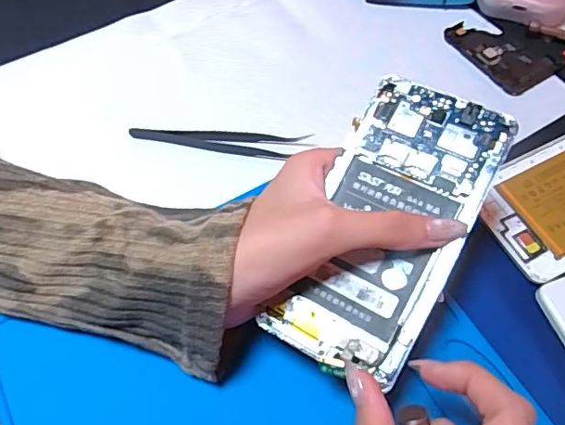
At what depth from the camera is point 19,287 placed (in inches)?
10.52

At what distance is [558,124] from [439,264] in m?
0.177

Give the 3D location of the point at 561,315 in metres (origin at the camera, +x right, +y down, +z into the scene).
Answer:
(0.147, 0.054, 0.279)

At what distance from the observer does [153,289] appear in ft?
0.783

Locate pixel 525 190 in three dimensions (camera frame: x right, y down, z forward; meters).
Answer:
(0.147, -0.013, 0.318)

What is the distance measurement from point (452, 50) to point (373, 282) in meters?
0.223

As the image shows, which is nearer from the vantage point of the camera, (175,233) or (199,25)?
(175,233)

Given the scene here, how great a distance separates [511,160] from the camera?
330mm

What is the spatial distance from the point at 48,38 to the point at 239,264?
269mm

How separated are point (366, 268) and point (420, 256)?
0.025 m

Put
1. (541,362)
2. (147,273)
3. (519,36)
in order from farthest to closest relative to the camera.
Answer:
(519,36) > (541,362) > (147,273)

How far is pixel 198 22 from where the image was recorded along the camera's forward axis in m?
0.398

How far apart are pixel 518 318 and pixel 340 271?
0.356ft

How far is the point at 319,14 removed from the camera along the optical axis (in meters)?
0.408

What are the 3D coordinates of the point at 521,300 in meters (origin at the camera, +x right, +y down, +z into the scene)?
(0.130, 0.048, 0.288)

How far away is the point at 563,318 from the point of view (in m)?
0.279

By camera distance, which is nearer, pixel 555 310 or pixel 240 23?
pixel 555 310

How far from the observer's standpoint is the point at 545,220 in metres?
0.308

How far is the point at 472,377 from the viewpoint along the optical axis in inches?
8.00

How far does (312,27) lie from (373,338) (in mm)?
260

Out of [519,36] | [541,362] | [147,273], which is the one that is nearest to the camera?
[147,273]

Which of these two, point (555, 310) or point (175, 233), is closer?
point (175, 233)

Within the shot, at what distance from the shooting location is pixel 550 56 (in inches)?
14.87
